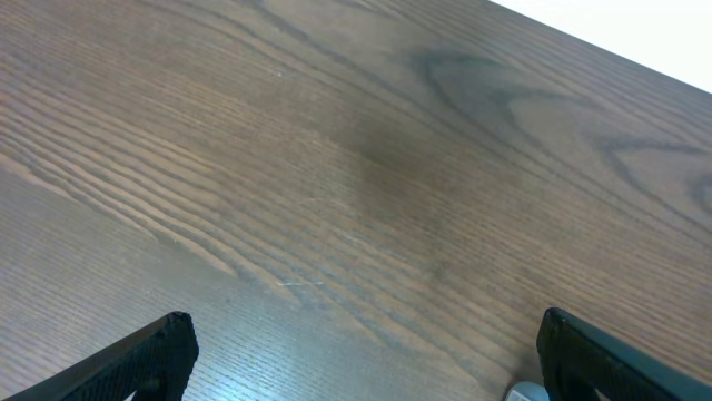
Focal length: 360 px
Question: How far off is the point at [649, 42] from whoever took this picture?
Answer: approx. 14 inches

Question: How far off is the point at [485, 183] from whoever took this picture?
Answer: approx. 13 inches

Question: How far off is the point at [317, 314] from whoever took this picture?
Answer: approx. 12 inches

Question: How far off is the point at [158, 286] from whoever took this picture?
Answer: approx. 12 inches

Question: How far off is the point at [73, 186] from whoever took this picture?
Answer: approx. 12 inches

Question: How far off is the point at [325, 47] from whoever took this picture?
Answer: approx. 14 inches

